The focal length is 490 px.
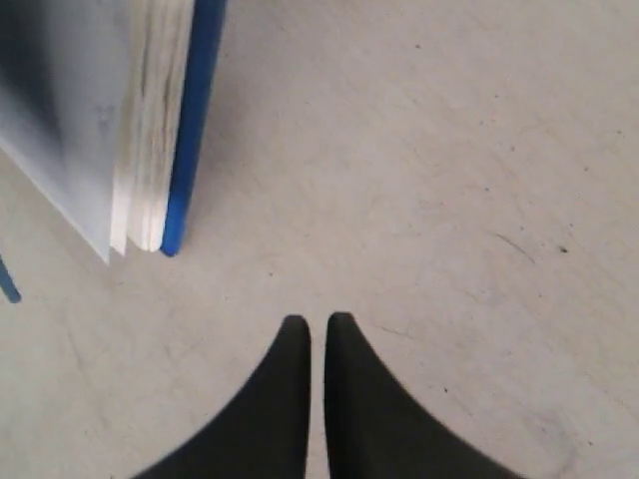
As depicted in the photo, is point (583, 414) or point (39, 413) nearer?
point (583, 414)

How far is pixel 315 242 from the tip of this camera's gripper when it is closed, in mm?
44

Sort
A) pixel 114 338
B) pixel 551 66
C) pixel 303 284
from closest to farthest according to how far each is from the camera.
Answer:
pixel 551 66, pixel 303 284, pixel 114 338

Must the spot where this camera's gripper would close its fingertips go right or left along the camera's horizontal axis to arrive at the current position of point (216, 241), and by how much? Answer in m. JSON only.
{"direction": "left", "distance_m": 0.034}

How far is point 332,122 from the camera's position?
153 mm

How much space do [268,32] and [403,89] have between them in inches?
1.90

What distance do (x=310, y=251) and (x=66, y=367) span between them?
4.31 inches

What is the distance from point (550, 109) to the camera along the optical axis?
5.25 inches

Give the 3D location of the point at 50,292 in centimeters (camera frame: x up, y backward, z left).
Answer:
(-2.8, -19.1, 10.3)

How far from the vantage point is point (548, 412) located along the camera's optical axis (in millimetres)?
137

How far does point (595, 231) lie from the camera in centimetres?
13.1

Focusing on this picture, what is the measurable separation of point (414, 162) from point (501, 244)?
0.111ft

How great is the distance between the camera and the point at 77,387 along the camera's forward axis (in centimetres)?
18.9

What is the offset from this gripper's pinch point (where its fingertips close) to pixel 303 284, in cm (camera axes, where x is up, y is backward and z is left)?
(1.1, -3.8, 0.4)

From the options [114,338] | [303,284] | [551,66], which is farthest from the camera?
[114,338]

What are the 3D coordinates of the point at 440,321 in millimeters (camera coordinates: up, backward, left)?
(-30, -145, -36)

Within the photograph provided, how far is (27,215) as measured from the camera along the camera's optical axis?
0.632 ft

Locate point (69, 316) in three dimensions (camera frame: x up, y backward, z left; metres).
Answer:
(-0.037, -0.188, 0.094)

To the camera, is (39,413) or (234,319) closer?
(234,319)

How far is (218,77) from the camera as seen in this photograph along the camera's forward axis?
0.164m

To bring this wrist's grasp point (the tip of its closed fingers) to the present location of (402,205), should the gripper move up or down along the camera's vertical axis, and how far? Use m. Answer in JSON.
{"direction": "up", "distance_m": 0.036}

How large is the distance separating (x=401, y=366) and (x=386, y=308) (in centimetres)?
1.8

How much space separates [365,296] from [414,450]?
0.285ft

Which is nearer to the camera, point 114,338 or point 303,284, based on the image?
point 303,284

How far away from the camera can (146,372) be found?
17.8 centimetres

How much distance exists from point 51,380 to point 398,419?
0.169 meters

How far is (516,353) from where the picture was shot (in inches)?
5.46
